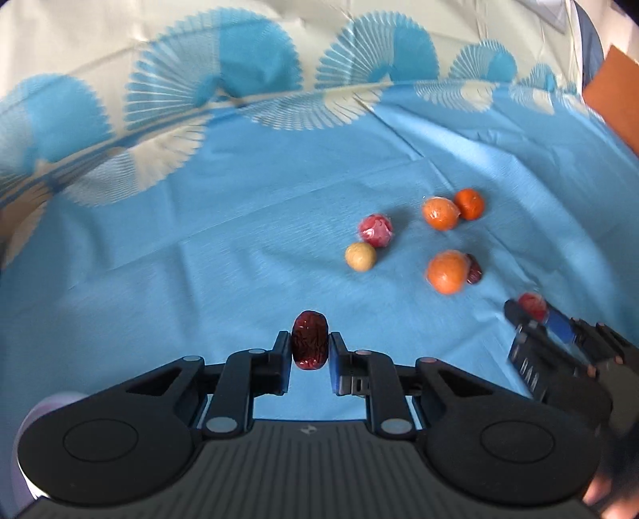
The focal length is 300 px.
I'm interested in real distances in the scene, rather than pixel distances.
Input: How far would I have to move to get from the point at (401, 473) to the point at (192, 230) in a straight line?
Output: 29.6 cm
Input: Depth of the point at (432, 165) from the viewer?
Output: 34.6 cm
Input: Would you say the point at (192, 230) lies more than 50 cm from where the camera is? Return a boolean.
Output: false
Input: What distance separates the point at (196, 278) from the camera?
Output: 26.3 cm
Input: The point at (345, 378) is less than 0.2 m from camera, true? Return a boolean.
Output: true
